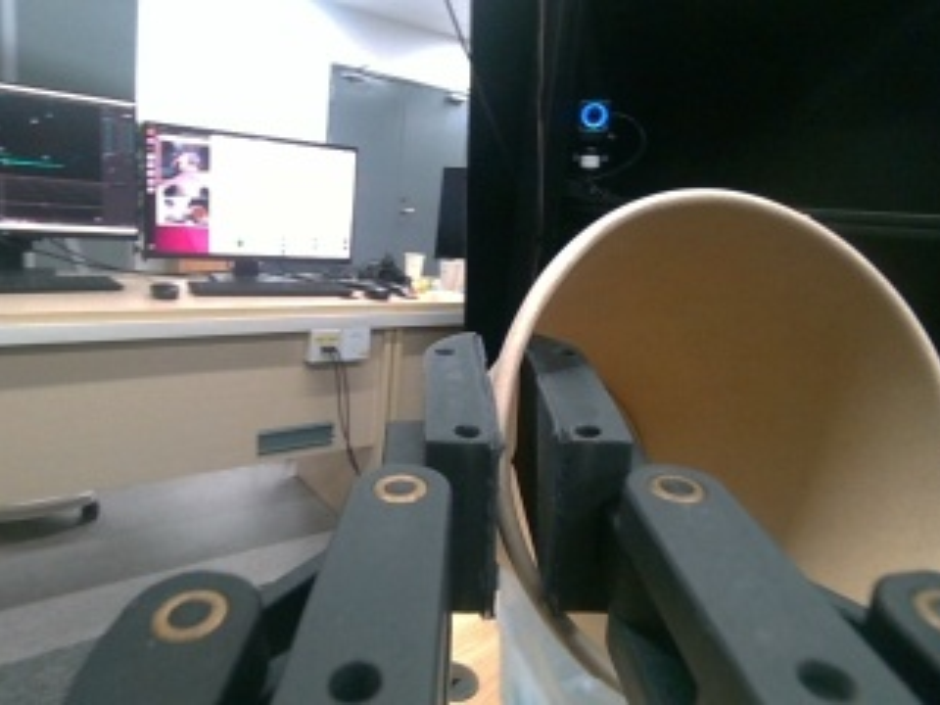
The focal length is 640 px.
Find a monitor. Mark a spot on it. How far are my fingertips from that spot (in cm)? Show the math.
Where the fingertips would meet: at (487, 394), depth ≈ 11.4 cm
Monitor: at (248, 198), depth ≈ 181.3 cm
Forward = object depth − fingertip depth = 181.3 − 11.4 = 169.9 cm
Right of the fingertips ≈ -53.6 cm
Down from the fingertips ≈ -44.7 cm
Total distance = √(forward² + right² + down²) = √(169.9² + (-53.6)² + (-44.7)²) = 183.7 cm
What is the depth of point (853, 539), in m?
0.136
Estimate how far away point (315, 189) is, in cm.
190.8
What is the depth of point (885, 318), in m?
0.136
